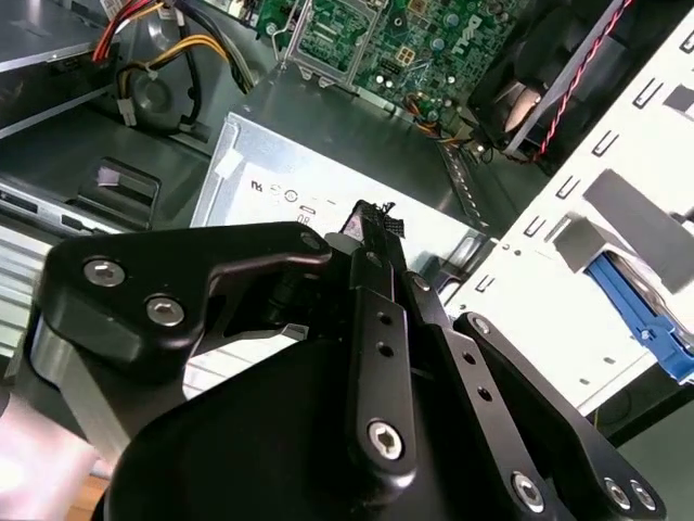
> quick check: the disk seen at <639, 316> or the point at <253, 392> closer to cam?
point at <253, 392>
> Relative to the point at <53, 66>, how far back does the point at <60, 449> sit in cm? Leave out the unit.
12.9
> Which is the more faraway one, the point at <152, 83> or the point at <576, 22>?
point at <152, 83>
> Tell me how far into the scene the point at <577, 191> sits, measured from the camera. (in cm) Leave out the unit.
18.5
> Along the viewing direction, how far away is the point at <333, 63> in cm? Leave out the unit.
29.4
